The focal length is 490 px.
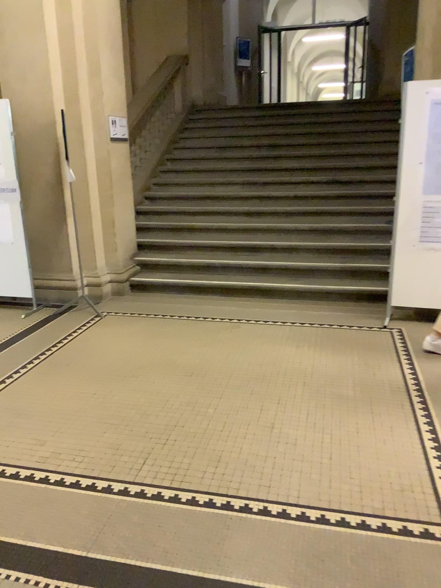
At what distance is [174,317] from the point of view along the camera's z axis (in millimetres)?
4492

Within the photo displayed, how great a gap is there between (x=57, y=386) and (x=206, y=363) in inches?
40.2

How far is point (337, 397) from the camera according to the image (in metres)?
2.97

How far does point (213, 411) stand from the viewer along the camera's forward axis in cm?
285

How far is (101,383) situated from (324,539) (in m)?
1.82

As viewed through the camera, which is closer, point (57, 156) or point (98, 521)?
point (98, 521)

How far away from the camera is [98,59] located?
488 cm

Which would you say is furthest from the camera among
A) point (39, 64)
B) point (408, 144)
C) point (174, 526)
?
point (39, 64)

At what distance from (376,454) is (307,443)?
1.11ft

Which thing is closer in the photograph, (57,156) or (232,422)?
(232,422)

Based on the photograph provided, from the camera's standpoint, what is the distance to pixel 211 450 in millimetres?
2471

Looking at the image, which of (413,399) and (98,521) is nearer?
(98,521)

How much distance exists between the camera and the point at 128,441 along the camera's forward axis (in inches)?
101

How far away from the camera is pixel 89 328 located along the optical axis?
424cm

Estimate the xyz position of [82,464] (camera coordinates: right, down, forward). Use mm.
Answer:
(-666, 858, 2383)

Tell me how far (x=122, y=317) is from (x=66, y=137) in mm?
1821

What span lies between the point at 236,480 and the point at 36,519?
0.87 metres

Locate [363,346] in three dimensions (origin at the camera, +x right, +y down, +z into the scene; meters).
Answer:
(1.09, 0.45, 3.72)

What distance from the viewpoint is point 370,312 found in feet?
14.6

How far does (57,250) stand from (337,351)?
2.93 m

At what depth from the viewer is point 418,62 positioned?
4203 mm

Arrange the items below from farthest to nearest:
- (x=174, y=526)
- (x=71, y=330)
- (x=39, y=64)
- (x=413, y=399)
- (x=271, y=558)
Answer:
(x=39, y=64), (x=71, y=330), (x=413, y=399), (x=174, y=526), (x=271, y=558)

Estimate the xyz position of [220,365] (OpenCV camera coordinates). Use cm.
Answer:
(1, 55, 347)
